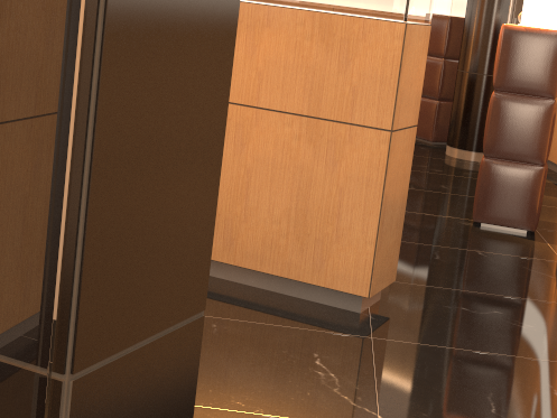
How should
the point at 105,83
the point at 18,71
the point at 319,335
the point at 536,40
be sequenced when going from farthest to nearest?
the point at 536,40 > the point at 319,335 > the point at 105,83 > the point at 18,71

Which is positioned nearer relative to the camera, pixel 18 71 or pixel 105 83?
pixel 18 71

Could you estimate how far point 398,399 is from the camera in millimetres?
3957

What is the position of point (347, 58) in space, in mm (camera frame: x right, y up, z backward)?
(335, 724, -4745)

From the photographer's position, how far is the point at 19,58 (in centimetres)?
120

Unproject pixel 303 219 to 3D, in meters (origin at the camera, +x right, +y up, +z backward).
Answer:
(0.12, -0.05, -4.97)

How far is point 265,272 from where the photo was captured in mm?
5110

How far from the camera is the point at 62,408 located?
147 centimetres

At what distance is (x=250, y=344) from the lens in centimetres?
437

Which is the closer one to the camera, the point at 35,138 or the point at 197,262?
the point at 35,138

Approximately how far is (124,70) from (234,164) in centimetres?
367

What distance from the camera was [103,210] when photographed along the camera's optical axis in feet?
4.73

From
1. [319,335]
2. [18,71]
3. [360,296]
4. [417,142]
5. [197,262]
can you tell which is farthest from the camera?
[417,142]

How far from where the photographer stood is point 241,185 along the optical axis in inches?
200

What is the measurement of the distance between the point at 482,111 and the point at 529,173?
11.3ft

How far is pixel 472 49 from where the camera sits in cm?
1041

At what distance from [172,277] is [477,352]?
3.18 meters

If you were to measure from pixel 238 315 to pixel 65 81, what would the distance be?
11.4ft

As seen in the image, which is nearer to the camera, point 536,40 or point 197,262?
point 197,262

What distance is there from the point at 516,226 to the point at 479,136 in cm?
344

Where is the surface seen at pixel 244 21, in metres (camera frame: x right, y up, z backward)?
(-0.17, 0.94, -4.95)

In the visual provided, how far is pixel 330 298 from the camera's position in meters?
5.03

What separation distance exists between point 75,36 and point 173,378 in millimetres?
671
